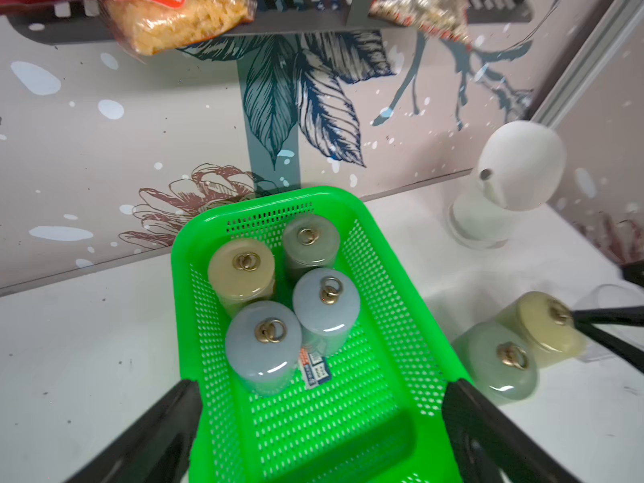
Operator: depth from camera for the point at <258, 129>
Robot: 40.9 cm
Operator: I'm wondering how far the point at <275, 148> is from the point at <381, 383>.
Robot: 36.2 cm
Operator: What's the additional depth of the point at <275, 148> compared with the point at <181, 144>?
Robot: 6.6 cm
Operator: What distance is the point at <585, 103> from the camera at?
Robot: 55.3 cm
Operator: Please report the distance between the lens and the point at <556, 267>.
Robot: 49.7 cm
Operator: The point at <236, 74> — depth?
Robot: 34.5 cm
